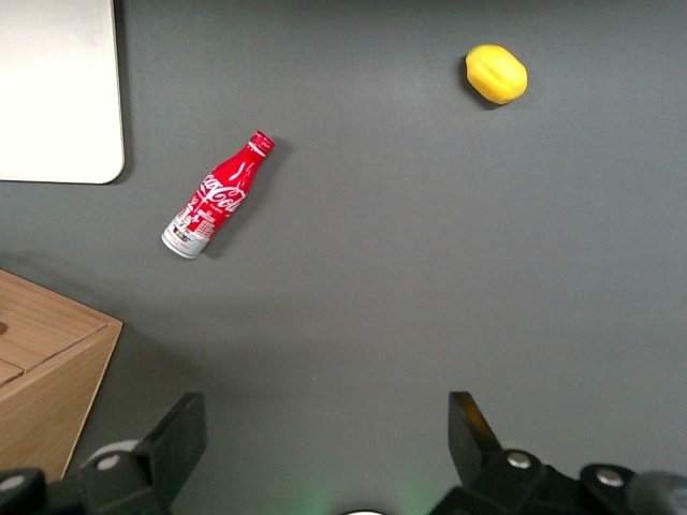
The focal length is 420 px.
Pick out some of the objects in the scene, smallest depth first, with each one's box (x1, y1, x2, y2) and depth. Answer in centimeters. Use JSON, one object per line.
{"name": "wooden box", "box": [0, 270, 122, 481], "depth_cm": 47.5}
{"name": "yellow lemon", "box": [466, 44, 527, 104], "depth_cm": 48.8}
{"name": "red coca-cola bottle", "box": [162, 132, 274, 259], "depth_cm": 51.0}
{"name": "silver laptop", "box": [0, 0, 123, 183], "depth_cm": 53.5}

